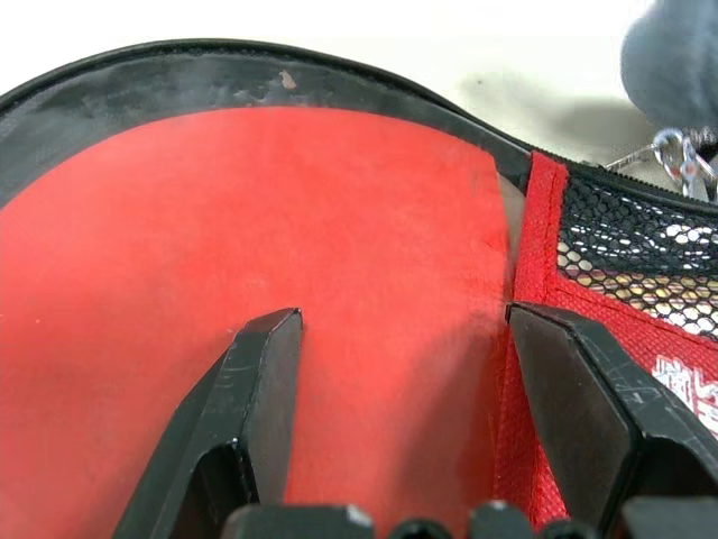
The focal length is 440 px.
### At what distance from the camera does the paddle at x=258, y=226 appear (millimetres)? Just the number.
123

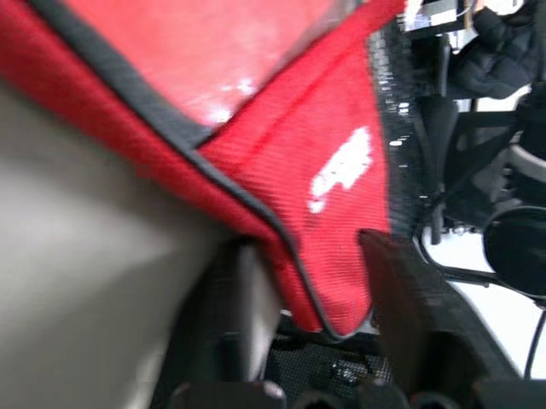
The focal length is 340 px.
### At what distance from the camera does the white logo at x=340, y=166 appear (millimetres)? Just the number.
132

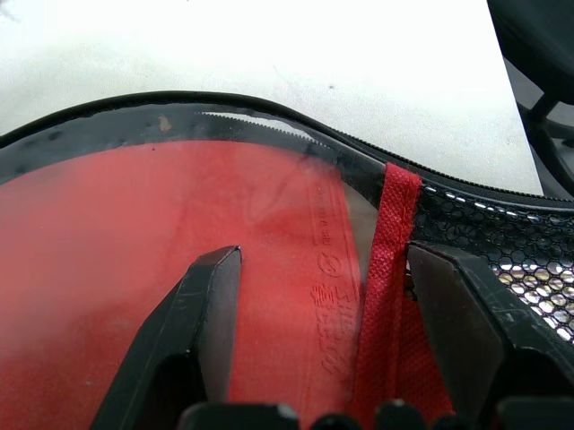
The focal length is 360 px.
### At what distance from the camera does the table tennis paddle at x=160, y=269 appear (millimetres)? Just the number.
108

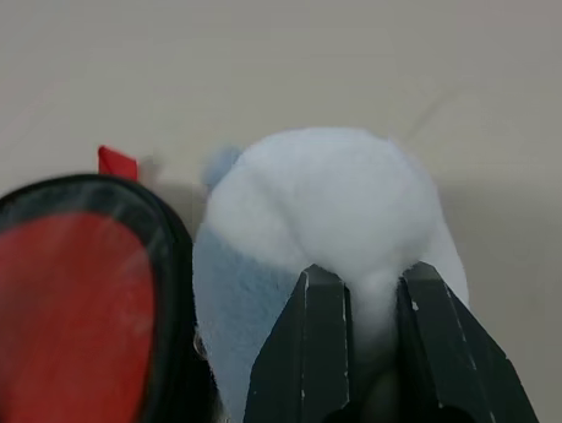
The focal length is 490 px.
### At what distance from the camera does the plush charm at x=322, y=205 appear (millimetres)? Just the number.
92

